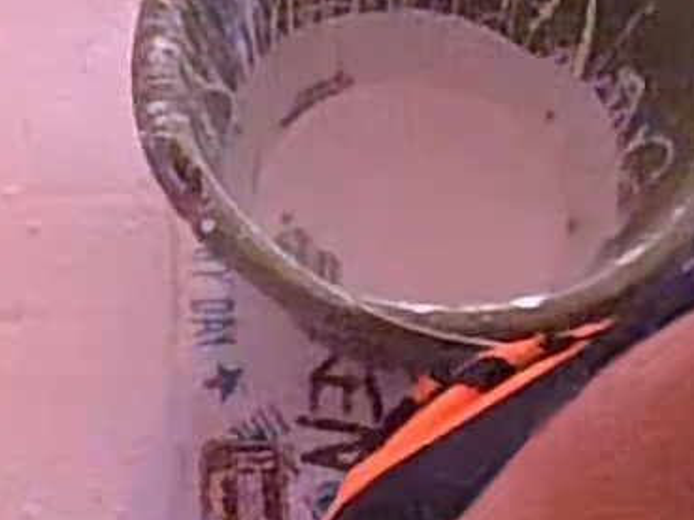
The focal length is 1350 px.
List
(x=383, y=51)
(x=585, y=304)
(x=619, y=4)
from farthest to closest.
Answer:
(x=383, y=51), (x=619, y=4), (x=585, y=304)

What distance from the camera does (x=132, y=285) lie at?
657 millimetres

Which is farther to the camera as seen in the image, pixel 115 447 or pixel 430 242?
pixel 430 242

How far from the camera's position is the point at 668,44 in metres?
0.59

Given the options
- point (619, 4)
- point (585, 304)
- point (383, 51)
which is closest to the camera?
point (585, 304)

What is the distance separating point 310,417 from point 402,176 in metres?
0.14

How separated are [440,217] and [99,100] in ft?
0.62

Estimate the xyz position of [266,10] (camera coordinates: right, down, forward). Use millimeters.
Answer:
(-37, -116, 621)

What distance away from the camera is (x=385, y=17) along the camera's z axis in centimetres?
67.1

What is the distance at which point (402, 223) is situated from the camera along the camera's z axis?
2.270 ft

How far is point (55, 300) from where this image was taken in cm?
64.7

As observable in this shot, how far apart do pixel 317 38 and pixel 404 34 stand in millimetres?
44

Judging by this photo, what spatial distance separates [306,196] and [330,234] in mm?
23

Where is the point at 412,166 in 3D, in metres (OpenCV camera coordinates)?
(0.033, -0.048, 0.688)

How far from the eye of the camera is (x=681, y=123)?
597 millimetres

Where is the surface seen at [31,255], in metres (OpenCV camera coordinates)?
(-0.155, -0.002, 0.654)

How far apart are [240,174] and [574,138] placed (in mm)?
168

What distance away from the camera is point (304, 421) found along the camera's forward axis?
0.63m

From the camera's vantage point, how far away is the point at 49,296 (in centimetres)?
64.8

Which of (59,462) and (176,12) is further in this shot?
(59,462)

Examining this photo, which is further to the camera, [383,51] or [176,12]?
[383,51]

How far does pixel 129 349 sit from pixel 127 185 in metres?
0.09

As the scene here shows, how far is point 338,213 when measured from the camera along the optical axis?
69.2cm
